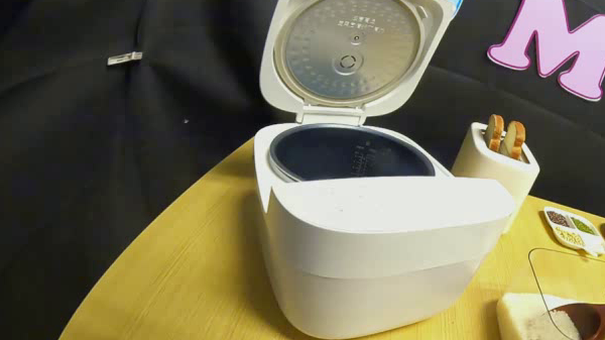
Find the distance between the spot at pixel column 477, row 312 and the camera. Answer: 0.332m.
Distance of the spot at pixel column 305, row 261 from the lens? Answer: 0.226m.
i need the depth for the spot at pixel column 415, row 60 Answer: 0.430m.
